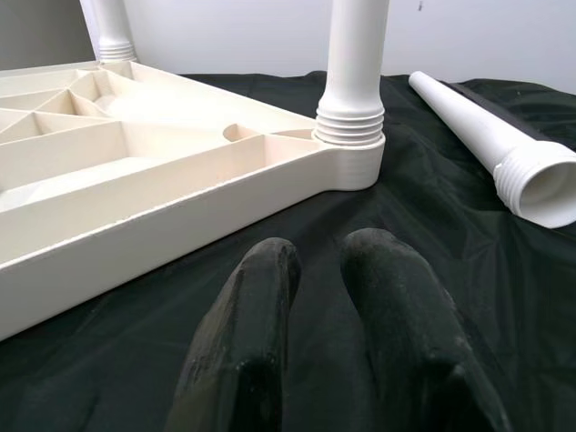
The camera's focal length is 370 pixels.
| more distant: pixel column 89, row 273 or pixel column 162, row 175 | Pixel column 162, row 175 |
| lens-to-pixel column 79, row 392 distance | 138 mm |
| pixel column 459, row 295 distance to camera | 178 mm |
| pixel column 16, row 352 depth | 154 mm |
